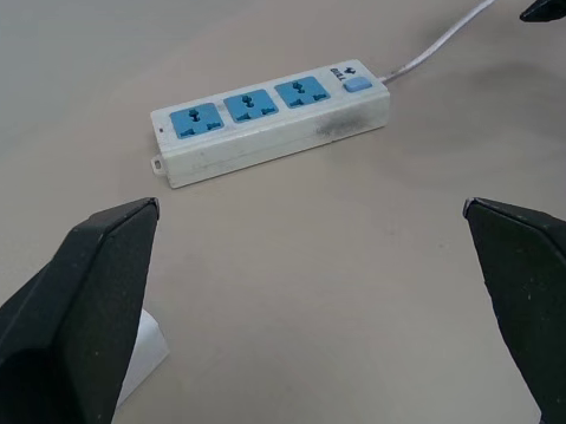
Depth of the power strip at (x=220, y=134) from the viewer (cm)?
I'd estimate 32.0 centimeters.
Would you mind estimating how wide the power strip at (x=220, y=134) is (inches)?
Roughly 2.3 inches.
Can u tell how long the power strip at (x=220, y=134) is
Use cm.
17.1 centimeters end to end.
